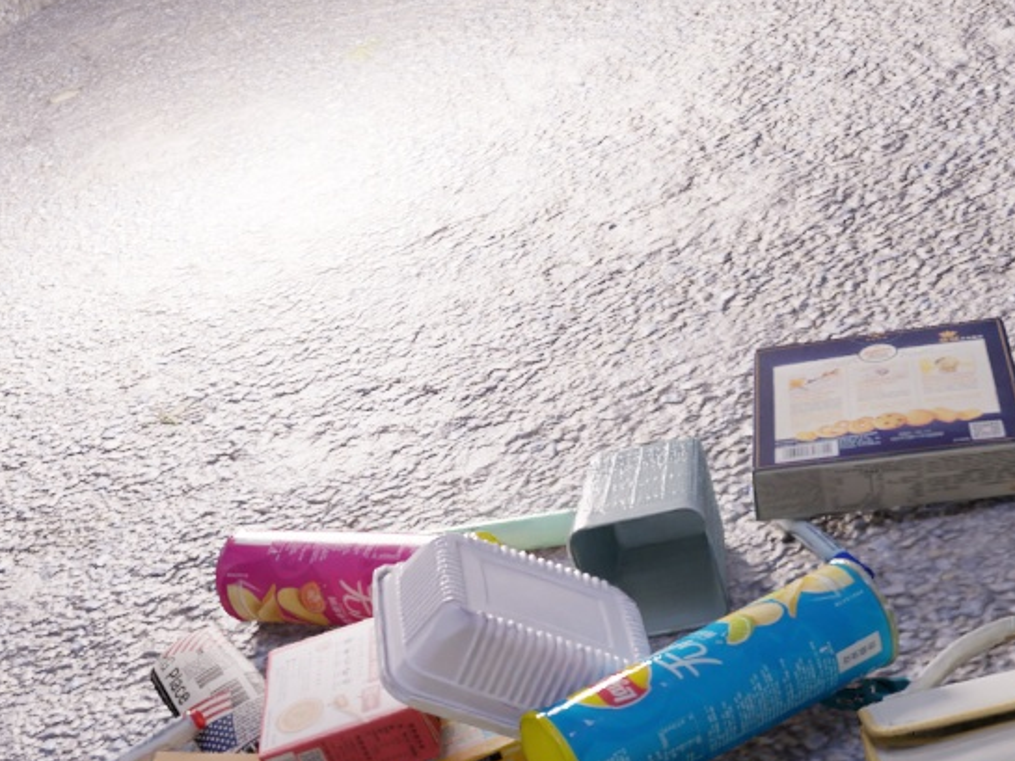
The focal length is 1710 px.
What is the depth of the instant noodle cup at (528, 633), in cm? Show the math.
Edge pixels: (375, 572), (642, 660)
Real size across the line of sight ≈ 16.5 cm
Apparent size = √((642 − 375)² + (660 − 572)²) = 281 px
Depth = focal length × real size ÷ apparent size = 1710 × 16.5 ÷ 281 = 100.4 cm
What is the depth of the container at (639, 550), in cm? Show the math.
Edge pixels: (654, 441), (653, 638)
Real size across the line of sight ≈ 12.9 cm
Apparent size = √((654 − 653)² + (638 − 441)²) = 197 px
Depth = focal length × real size ÷ apparent size = 1710 × 12.9 ÷ 197 = 112.0 cm
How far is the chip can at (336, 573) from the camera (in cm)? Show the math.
Edge pixels: (224, 543), (421, 546)
Real size across the line of sight ≈ 13.8 cm
Apparent size = √((421 − 224)² + (546 − 543)²) = 197 px
Depth = focal length × real size ÷ apparent size = 1710 × 13.8 ÷ 197 = 119.8 cm
